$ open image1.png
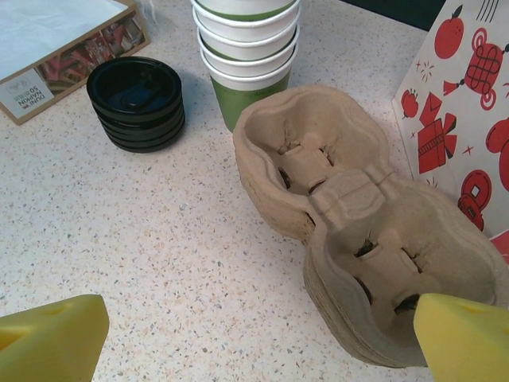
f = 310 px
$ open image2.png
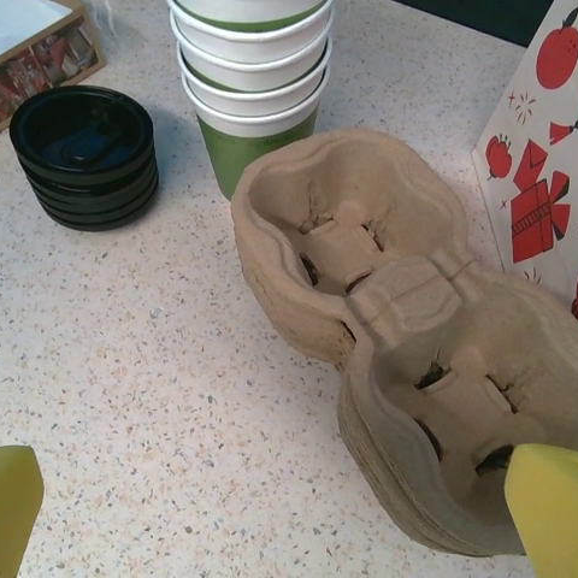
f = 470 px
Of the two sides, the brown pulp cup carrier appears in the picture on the right.
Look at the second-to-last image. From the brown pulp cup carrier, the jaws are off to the left as seen in the photo.
